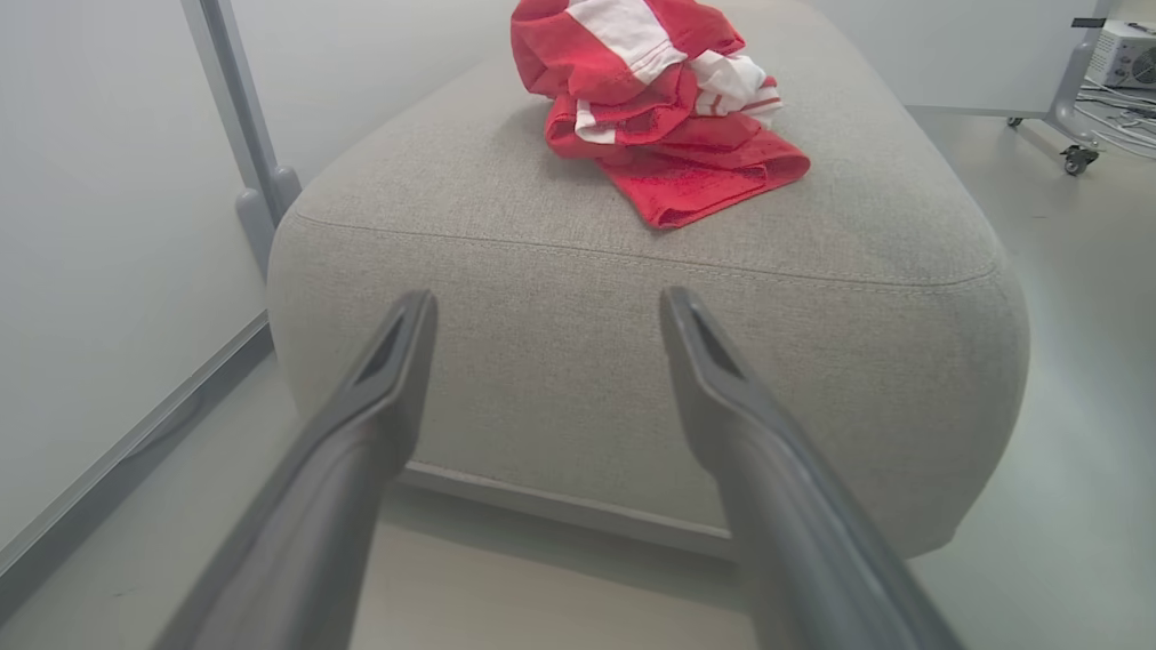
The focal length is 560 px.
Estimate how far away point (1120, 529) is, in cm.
54.4
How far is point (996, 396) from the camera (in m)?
0.333
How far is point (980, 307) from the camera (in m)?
0.324
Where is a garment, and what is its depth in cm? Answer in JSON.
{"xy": [666, 101], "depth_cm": 36.3}
